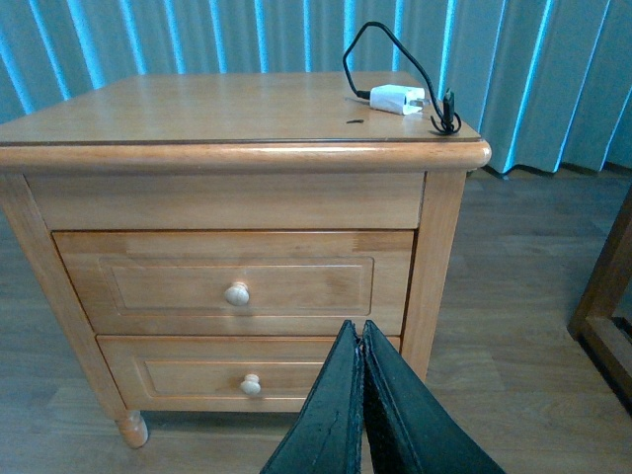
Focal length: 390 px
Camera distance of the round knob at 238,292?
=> 416 mm
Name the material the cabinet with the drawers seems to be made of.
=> Wood
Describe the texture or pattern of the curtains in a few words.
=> Vertical folds
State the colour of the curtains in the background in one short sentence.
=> The curtains are bright blue.
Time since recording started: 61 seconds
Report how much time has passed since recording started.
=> 61 seconds
